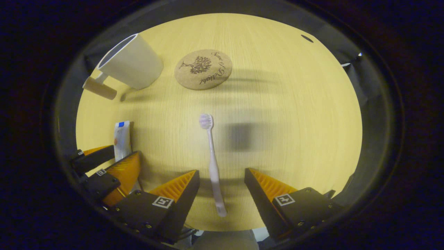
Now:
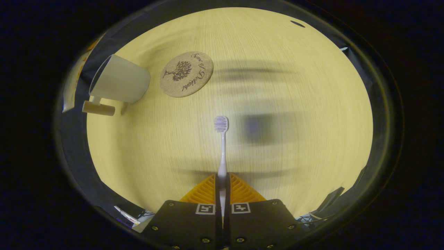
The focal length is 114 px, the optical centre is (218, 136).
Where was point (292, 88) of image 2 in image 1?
[297, 98]
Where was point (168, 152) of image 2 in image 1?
[172, 145]
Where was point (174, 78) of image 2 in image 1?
[191, 71]
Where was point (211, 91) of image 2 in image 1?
[228, 89]
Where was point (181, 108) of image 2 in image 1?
[196, 101]
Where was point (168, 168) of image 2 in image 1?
[170, 163]
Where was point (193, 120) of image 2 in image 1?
[207, 114]
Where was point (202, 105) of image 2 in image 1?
[218, 101]
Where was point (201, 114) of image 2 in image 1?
[216, 109]
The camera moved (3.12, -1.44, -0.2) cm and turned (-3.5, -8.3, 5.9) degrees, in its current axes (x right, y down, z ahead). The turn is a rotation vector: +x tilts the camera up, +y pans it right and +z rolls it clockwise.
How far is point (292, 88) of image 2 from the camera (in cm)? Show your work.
In image 1: (297, 98)
Lens distortion: too large to triangulate
Depth ≈ 10.5 cm
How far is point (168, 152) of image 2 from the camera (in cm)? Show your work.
In image 1: (172, 145)
Lens distortion: too large to triangulate
Depth ≈ 13.4 cm
